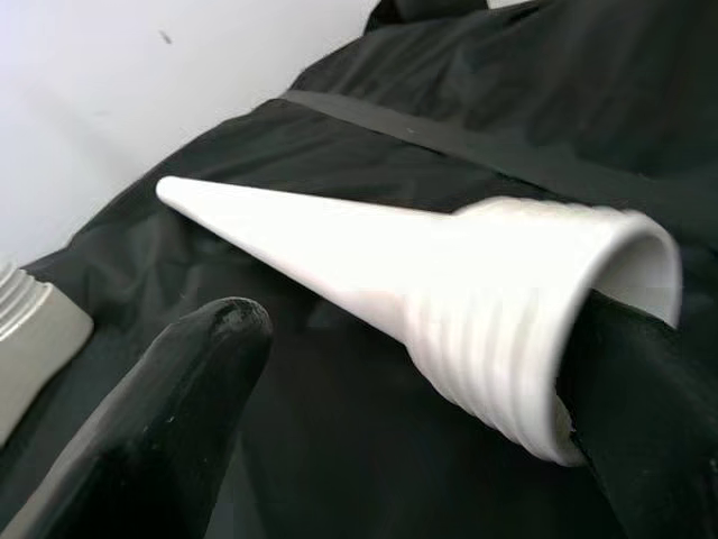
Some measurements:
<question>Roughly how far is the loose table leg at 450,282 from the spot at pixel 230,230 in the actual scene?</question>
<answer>14.9 cm.</answer>
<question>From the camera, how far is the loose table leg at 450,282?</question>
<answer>9.3 cm.</answer>
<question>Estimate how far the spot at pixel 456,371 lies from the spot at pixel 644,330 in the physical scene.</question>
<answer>3.2 cm.</answer>
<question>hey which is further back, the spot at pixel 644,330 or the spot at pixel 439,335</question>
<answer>The spot at pixel 439,335.</answer>
